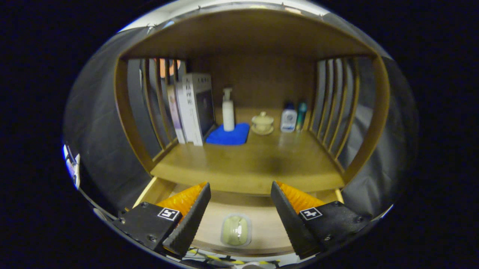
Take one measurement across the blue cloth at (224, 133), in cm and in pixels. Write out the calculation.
Physical span ~ 13.3 cm
Edge pixels: (210, 133), (247, 133)
Apparent span = 247 - 210 = 37 px
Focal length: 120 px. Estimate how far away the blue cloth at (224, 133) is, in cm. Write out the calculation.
Depth = focal length * physical span / apparent span = 120 * 13.3 / 37 = 43.1 cm
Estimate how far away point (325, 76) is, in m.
0.279
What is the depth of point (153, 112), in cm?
27.0
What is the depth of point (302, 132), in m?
0.465
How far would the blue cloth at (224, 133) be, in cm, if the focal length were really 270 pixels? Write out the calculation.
Depth = focal length * physical span / apparent span = 270 * 13.3 / 37 = 97.1 cm
